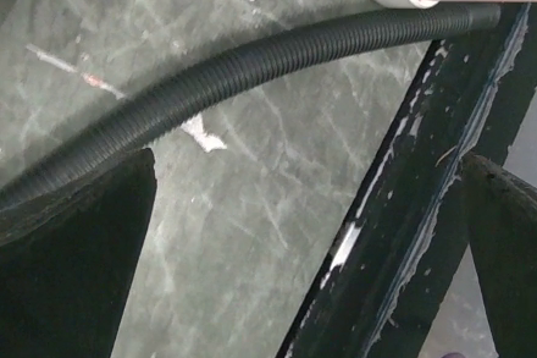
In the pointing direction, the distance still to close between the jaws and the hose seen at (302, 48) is 13 cm.
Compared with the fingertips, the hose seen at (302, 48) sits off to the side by 1 cm to the left.
